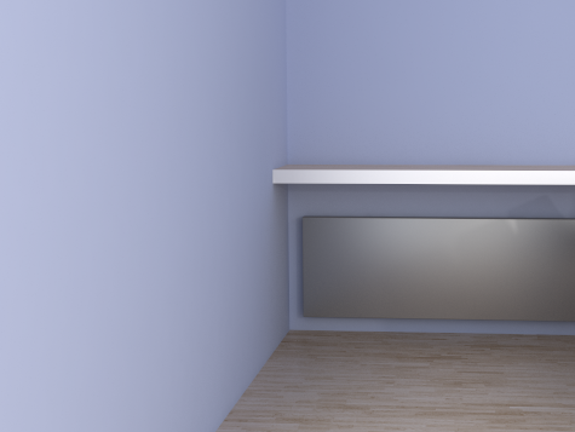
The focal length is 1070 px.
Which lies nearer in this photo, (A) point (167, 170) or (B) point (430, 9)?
(A) point (167, 170)

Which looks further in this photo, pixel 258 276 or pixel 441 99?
pixel 441 99

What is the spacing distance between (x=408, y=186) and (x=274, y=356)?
3.64 ft

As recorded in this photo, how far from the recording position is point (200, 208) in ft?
11.5

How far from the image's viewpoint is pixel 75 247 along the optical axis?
92.9 inches

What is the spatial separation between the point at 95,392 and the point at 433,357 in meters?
2.59

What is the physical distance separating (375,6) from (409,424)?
2276 mm

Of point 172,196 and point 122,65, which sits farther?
point 172,196

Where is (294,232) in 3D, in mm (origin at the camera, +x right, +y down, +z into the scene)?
(38, 87, 5409)

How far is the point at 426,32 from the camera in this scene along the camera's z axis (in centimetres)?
522

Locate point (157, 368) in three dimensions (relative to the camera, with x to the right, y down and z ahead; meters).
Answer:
(-0.36, 0.43, 3.01)

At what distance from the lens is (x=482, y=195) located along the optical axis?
5253 mm

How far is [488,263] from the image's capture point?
5200mm

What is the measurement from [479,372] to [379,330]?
3.09ft

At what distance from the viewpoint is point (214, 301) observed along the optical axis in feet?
12.2

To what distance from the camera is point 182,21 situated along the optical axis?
10.8 ft

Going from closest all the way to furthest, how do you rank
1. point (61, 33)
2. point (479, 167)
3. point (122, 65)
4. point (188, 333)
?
1. point (61, 33)
2. point (122, 65)
3. point (188, 333)
4. point (479, 167)

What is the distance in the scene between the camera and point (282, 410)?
3985 millimetres

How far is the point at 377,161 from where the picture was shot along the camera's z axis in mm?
5315

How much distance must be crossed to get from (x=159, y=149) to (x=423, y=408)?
5.17 ft

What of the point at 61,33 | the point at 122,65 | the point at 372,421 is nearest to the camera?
the point at 61,33

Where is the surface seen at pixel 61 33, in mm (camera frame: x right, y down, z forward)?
(-467, -376, 2288)

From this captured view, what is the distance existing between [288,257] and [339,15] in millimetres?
1210
